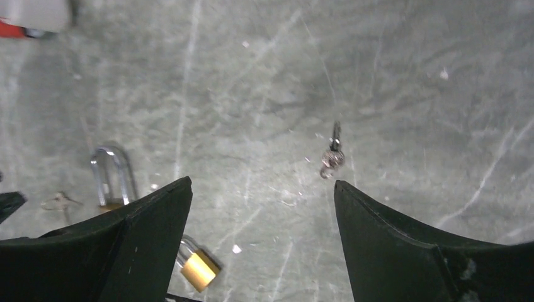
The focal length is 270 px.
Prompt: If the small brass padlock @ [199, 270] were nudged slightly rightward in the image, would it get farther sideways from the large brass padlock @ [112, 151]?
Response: yes

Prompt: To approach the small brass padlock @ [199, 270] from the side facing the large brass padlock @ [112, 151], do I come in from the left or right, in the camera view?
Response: left

